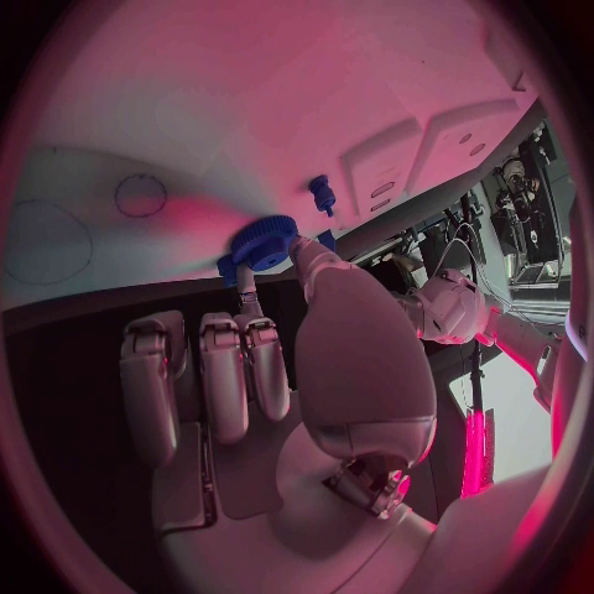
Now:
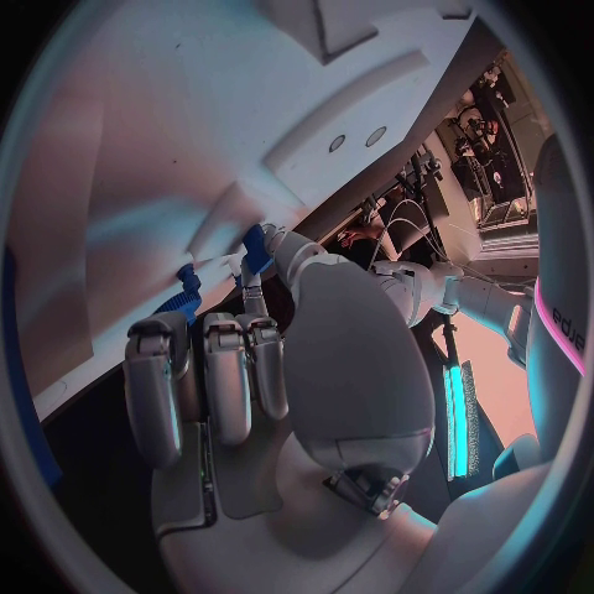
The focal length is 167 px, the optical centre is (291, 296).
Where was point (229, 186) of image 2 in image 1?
[416, 118]
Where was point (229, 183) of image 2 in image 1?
[418, 116]
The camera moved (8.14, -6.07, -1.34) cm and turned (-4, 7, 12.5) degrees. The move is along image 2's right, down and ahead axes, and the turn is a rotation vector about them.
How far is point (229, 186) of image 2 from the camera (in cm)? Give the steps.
Match in image 1: (416, 118)
Lens distortion: too large to triangulate
Estimated depth ≈ 7.8 cm
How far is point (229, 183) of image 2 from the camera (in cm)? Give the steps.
Match in image 1: (418, 116)
Lens distortion: too large to triangulate
Estimated depth ≈ 7.6 cm
